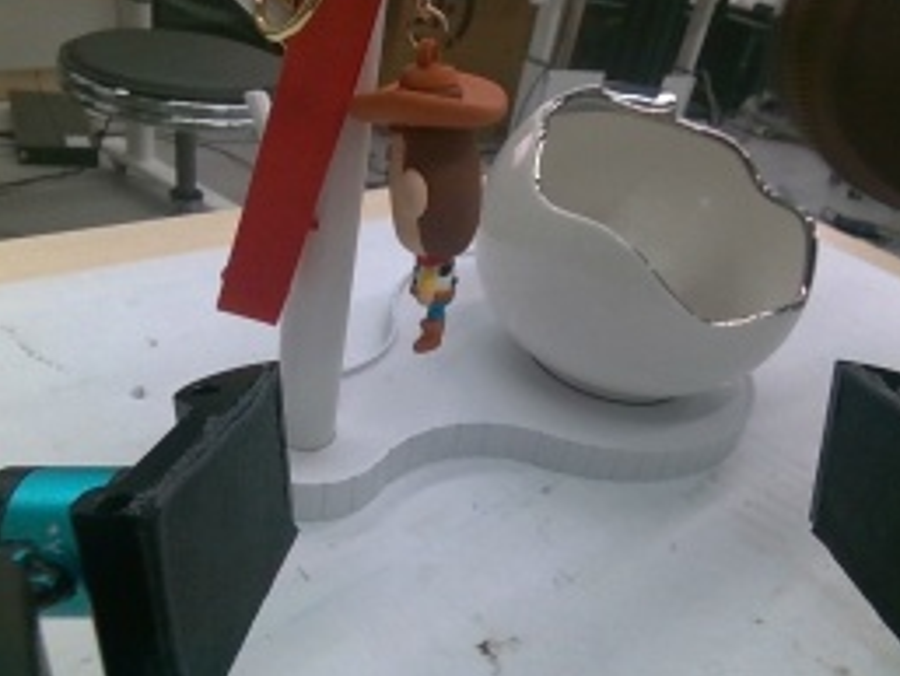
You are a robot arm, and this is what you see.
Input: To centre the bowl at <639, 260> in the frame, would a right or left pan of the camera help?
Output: right
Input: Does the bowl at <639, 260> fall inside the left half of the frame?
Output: no
